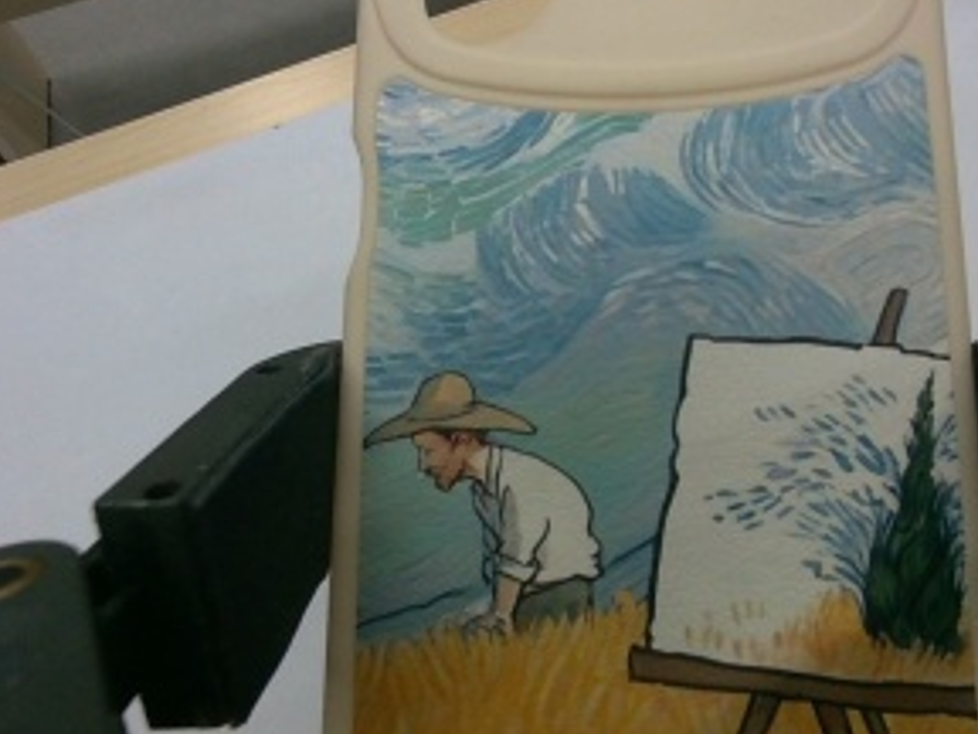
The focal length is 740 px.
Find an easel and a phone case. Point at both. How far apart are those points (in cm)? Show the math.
Easel: at (772, 688), depth: about 7.8 cm
Phone case: at (657, 518), depth: about 7.6 cm
Gap across the image: about 2.2 cm
Depth gap = 7.8 - 7.6 = 0.2 cm
Distance = sqrt(gap across the image^2 + depth gap^2) = sqrt(2.2^2 + 0.2^2) = 2.2 cm
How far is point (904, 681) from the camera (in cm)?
7.8
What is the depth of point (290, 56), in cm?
181.6
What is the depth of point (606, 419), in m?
0.08
